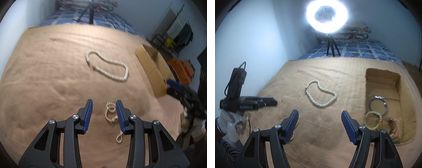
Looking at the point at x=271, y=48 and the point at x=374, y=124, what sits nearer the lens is the point at x=374, y=124.
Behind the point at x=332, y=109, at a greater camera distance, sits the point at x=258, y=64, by 18 cm.
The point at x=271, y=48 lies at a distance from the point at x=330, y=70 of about 50 cm.
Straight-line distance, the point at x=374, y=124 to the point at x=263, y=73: 69 cm.
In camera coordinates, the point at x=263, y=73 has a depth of 48 cm.
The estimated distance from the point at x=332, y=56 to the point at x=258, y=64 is 56 cm.
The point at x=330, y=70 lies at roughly 42 cm from the camera.
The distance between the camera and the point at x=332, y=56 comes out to 58 cm.
